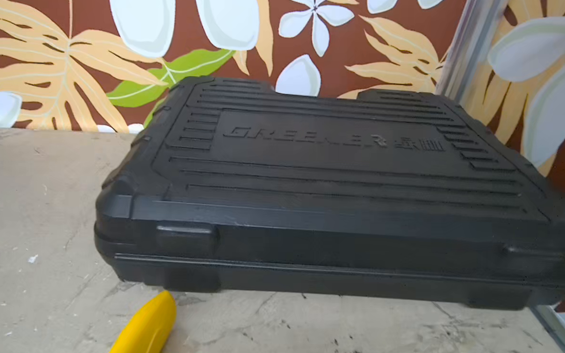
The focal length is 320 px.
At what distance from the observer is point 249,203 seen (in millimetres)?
215

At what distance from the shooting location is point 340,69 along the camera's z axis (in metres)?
0.475

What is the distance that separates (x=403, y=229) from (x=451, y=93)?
1.096 ft

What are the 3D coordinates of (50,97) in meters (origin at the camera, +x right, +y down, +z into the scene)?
(-0.333, -0.105, 0.446)

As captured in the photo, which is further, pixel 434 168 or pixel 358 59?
pixel 358 59

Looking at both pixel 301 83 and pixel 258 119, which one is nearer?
pixel 258 119

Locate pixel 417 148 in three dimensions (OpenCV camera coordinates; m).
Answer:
(0.124, -0.023, 0.312)

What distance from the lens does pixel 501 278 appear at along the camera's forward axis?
235 mm

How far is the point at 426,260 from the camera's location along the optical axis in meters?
0.226

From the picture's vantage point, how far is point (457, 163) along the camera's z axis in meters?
0.296

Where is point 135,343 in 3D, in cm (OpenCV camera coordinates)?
(-8.2, 8.6, 16.6)

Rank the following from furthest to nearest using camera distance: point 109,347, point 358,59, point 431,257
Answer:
1. point 358,59
2. point 431,257
3. point 109,347

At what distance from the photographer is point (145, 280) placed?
0.228 m

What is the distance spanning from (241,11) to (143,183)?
29.1 centimetres

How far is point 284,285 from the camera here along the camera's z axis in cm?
23.6

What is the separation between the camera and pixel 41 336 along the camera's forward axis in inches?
7.82

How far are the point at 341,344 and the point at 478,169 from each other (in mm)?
183

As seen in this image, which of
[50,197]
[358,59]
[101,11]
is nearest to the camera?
[50,197]

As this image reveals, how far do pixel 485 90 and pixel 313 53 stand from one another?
0.762 ft

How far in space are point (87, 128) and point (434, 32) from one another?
1.681 ft

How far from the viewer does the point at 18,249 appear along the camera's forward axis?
255mm

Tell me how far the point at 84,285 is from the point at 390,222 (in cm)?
23.2
